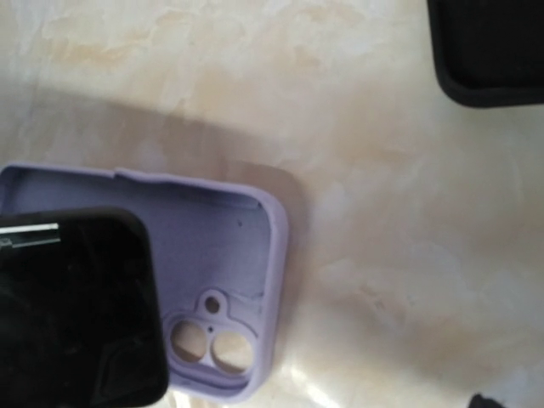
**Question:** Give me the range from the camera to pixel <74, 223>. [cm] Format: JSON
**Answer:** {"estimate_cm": 11.7}

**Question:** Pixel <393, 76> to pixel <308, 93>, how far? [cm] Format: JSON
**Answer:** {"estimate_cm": 3.1}

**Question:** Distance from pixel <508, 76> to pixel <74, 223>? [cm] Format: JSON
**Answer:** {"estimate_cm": 13.8}

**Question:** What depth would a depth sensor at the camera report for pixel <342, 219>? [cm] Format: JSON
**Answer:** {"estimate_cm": 14.4}

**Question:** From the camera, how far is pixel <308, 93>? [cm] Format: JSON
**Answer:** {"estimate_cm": 15.2}

